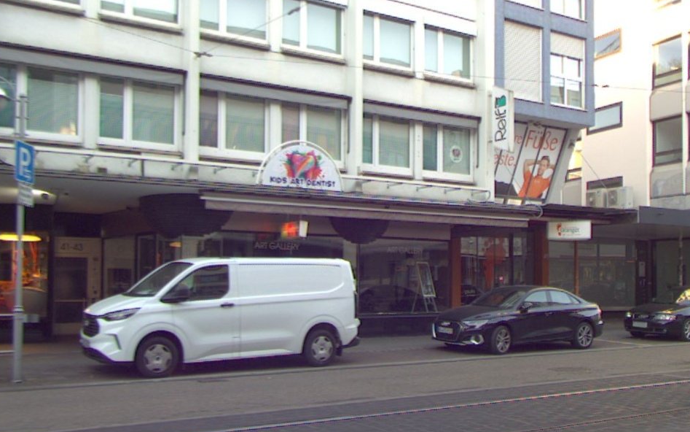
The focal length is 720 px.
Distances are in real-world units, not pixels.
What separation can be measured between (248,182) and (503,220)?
7673 mm

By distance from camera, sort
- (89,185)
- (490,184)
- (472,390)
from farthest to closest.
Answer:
(490,184) → (89,185) → (472,390)

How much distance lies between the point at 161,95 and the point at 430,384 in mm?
9982

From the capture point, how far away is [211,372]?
39.2 ft

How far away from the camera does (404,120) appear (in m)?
20.5

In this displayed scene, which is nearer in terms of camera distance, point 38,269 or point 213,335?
point 213,335

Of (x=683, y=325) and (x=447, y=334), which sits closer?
(x=447, y=334)

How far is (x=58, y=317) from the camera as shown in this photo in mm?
19480

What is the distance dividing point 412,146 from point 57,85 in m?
9.49

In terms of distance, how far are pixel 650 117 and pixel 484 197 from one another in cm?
1395

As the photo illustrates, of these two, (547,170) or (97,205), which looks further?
(547,170)

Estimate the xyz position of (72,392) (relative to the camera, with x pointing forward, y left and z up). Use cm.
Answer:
(961, 372, -232)

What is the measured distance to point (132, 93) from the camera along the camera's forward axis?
16.5 metres

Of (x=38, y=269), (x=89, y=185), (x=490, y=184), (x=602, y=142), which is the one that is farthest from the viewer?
(x=602, y=142)

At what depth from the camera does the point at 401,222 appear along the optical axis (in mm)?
19502

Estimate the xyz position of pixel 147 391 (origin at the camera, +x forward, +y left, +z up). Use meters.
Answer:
(9.76, 2.74, -2.33)

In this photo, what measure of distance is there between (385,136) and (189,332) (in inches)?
392

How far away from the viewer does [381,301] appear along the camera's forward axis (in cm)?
2257

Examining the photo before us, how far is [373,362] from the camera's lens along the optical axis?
13.6 meters

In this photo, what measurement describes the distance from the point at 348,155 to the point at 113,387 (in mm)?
10202

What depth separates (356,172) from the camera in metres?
19.1

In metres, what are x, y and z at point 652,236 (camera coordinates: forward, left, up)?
(31.03, -13.19, -0.88)

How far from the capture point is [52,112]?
1558cm
